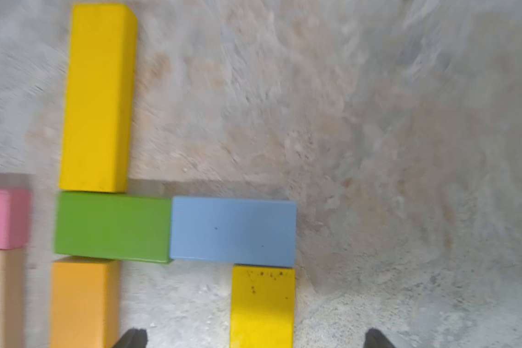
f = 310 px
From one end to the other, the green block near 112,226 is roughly 6 centimetres.
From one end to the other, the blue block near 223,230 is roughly 6 centimetres.
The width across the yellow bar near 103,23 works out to 3 centimetres.
